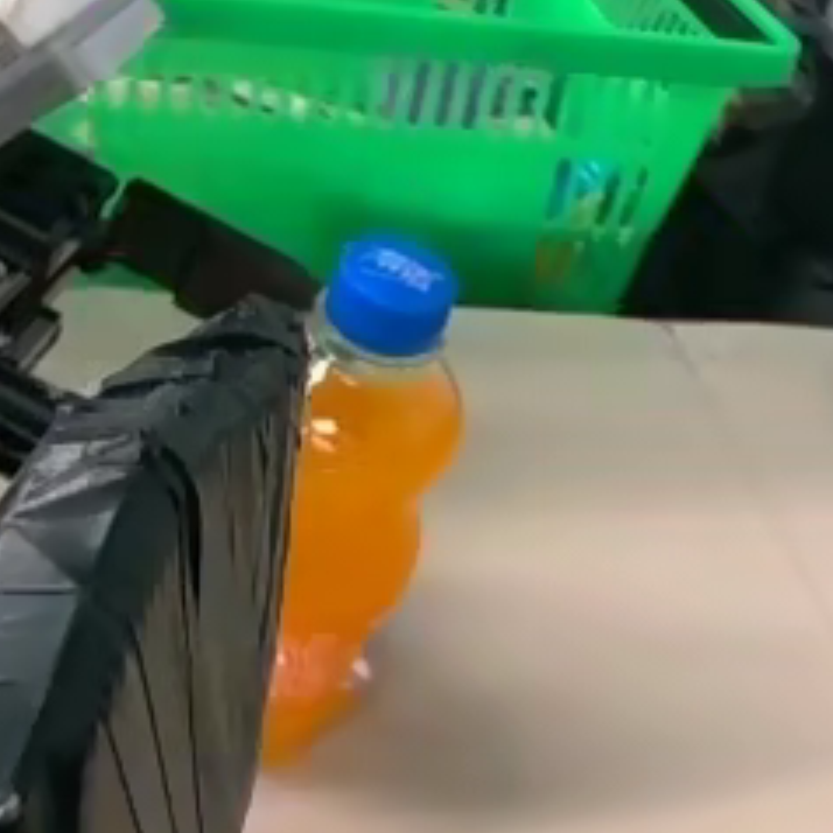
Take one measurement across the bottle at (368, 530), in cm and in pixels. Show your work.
Real size ≈ 13.2 cm
Opposite edges: (347, 710), (402, 244)
Size in the image = √((402 - 347)² + (710 - 244)²) = 469 px
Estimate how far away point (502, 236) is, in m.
0.633
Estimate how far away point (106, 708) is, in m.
0.061
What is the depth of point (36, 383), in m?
0.340
